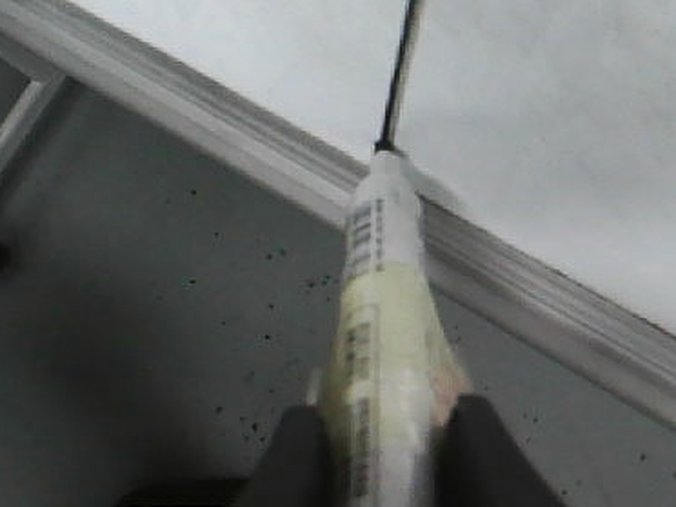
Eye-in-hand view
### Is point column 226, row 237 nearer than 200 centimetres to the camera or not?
Yep

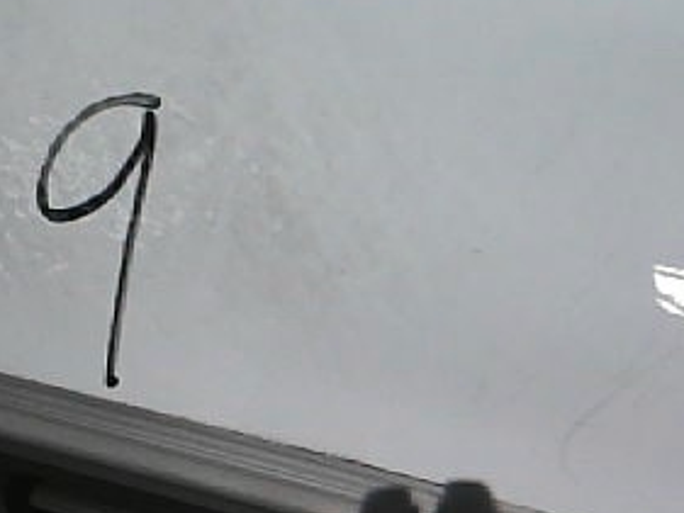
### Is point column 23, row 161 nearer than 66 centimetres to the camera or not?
Yep

